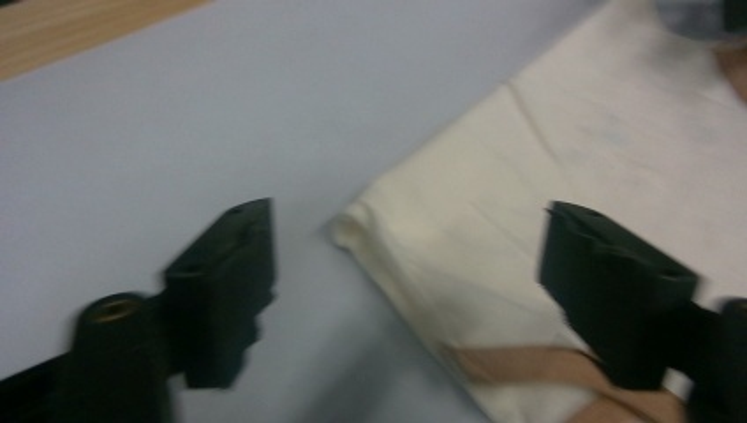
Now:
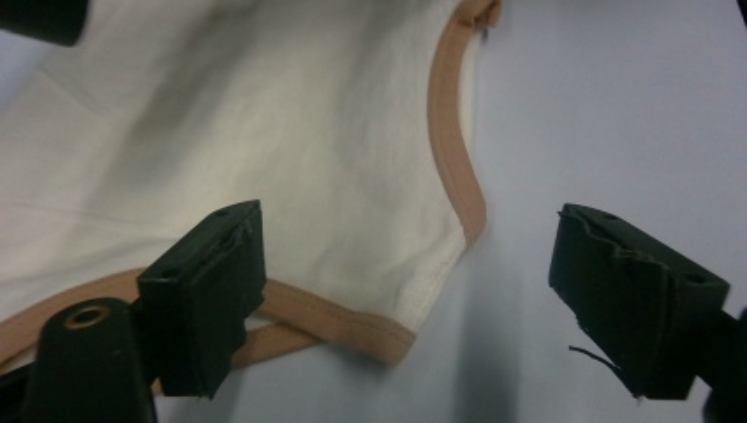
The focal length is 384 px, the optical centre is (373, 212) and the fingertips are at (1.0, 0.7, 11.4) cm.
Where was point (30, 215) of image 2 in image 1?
[482, 222]
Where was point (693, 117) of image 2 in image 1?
out of view
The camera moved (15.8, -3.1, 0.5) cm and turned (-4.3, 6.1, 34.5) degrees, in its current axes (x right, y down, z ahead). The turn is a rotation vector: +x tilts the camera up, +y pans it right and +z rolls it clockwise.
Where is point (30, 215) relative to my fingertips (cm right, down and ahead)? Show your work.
Same point in image 1: (482, 222)
Lens distortion: small
Corrected for the turn = (482, 222) rotated by (4.3, -6.1, -34.5) degrees = (420, 144)
Parallax in x = 420 − 30 = 390 px
Pixels from centre = 420 − 373 = 47 px
Depth = (focal length × move right − pixels from centre × move ahead) ÷ parallax = (384 × 15.8 − 47 × 0.5) ÷ 390 = (6067.2 − 23.5) ÷ 390 = 6043.7 ÷ 390 = 15.5 cm
Right of the camera ≈ -14.0 cm
Down from the camera ≈ 0.2 cm
Offset = (right, down, depth) − fingertips = (-14.0, 0.2, 15.5) − (1.0, 0.7, 11.4) = (-15.0, -0.5, 4.1) cm
Is that point where the fingertips would close? no
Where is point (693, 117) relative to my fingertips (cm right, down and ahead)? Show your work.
Same point in image 1: out of view, so can't triangulate
Depth by eye ≈ 15.3 cm
Right of the camera ≈ 12.9 cm
Down from the camera ≈ -3.8 cm
Offset = (right, down, depth) − fingertips = (12.9, -3.8, 15.3) − (1.0, 0.7, 11.4) = (11.9, -4.5, 3.9) cm
Is that point where the fingertips would close? no
